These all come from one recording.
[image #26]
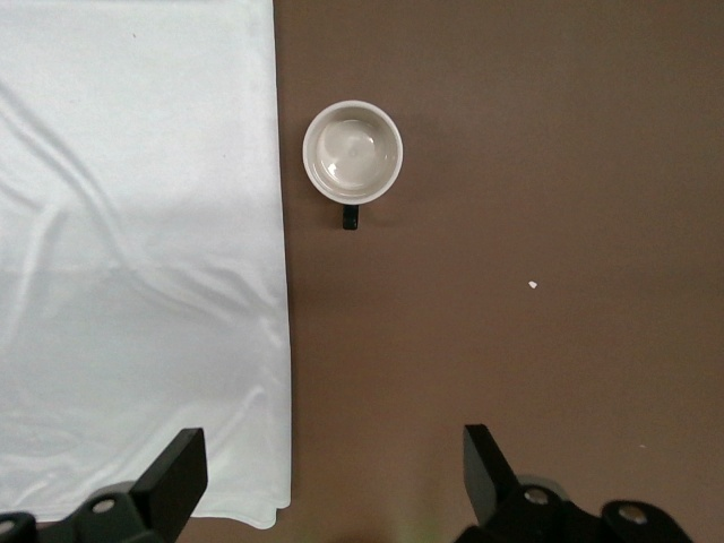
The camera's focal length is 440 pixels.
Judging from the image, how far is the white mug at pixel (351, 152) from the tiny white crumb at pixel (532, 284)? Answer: 27.1 centimetres
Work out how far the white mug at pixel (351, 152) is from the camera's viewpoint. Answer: 49.3 centimetres
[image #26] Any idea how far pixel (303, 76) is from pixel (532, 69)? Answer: 24.8 centimetres
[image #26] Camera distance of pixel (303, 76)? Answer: 47.2 centimetres
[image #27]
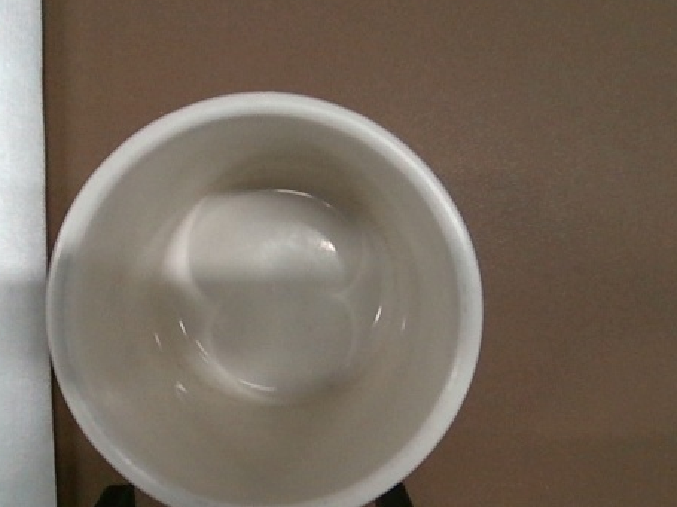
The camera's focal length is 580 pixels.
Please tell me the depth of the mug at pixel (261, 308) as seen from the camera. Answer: 20.7 centimetres
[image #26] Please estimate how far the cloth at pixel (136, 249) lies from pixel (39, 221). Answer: 11.5 centimetres
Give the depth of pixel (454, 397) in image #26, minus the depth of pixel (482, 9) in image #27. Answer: 36.7 centimetres
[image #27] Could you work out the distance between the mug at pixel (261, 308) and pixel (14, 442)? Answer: 10.6 centimetres
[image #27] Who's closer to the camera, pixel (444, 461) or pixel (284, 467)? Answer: pixel (284, 467)
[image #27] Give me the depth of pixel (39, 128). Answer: 20.2 centimetres
